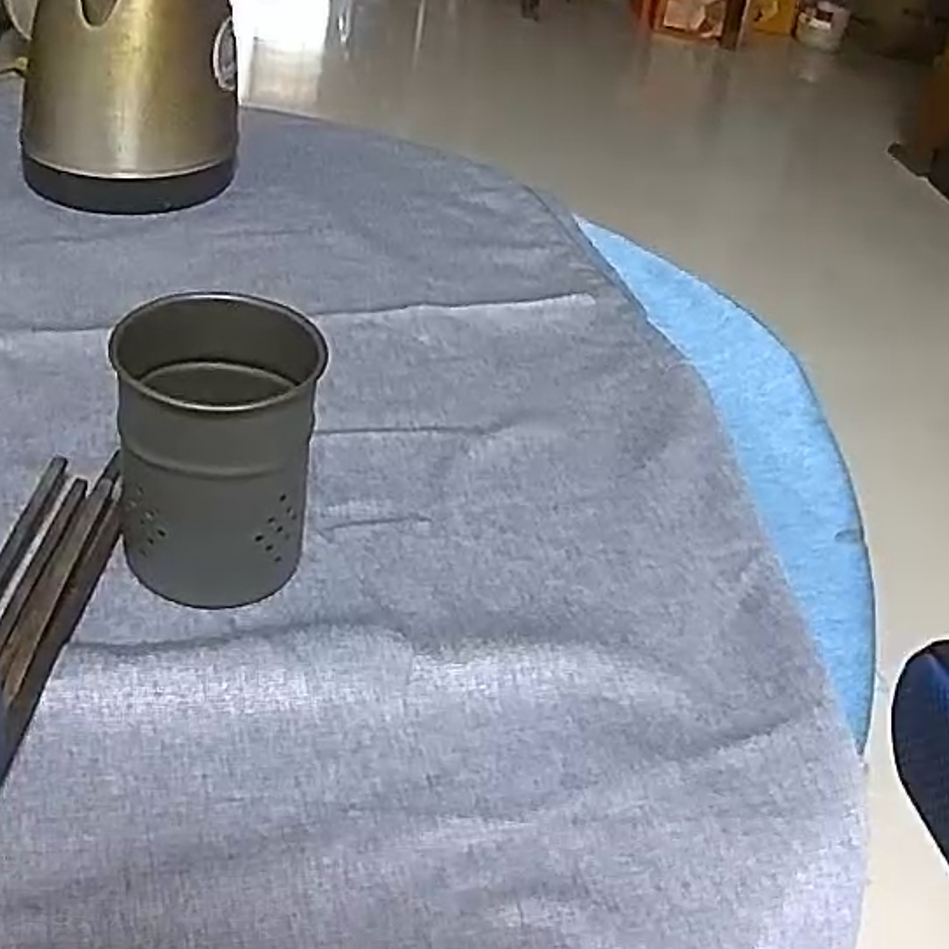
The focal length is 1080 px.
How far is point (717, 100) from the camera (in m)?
3.346
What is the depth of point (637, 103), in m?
3.135
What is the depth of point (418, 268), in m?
0.680
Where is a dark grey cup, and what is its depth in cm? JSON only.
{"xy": [222, 374], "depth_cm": 42.3}
